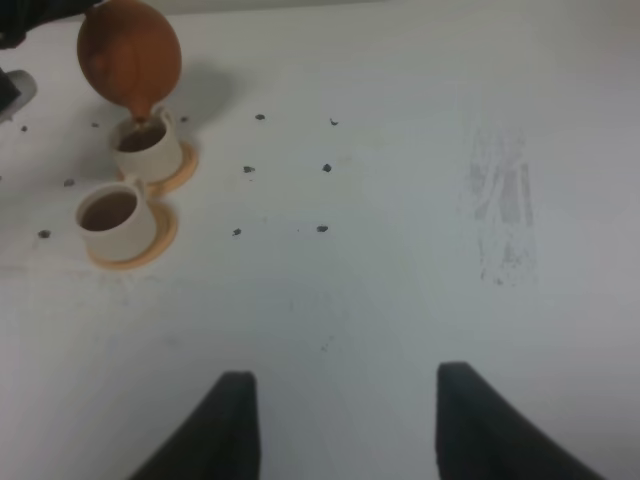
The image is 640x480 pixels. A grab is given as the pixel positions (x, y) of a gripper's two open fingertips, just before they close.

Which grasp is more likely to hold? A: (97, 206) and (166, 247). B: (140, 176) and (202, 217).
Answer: A

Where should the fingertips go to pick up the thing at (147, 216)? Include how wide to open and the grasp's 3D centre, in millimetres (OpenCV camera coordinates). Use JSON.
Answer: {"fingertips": [[75, 257], [163, 194]], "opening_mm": 86, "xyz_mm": [-160, -16, 493]}

